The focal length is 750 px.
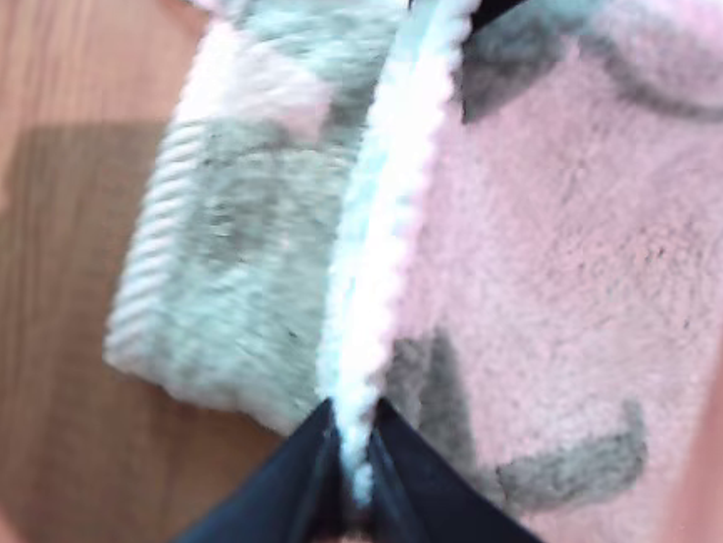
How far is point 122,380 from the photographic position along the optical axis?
0.222 meters

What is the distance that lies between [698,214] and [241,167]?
12.5 cm

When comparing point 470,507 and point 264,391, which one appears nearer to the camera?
point 470,507

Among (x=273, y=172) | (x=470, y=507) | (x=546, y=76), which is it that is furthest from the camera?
(x=273, y=172)

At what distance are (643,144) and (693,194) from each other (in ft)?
0.067

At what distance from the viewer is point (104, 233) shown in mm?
228

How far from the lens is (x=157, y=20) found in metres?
0.236

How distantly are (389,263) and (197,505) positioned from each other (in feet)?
0.408

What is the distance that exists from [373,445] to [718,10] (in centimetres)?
15.6

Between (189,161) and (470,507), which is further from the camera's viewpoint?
(189,161)

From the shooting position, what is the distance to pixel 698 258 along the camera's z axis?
206mm

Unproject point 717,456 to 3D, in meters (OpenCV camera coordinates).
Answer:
(0.099, 0.052, 0.219)

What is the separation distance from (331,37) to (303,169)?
0.041 m

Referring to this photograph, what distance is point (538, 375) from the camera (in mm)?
192

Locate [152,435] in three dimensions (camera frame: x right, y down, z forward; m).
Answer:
(-0.061, 0.048, 0.220)

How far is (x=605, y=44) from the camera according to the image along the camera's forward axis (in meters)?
0.193

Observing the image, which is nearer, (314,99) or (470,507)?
(470,507)

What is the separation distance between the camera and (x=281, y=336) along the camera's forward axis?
20.6cm

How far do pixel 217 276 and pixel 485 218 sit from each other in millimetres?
76

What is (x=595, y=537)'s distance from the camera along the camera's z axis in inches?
7.85

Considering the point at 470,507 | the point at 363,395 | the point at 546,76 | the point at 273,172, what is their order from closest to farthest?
the point at 470,507, the point at 363,395, the point at 546,76, the point at 273,172

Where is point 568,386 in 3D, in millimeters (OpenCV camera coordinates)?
(52, 29, 194)

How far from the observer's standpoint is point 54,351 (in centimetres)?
22.4
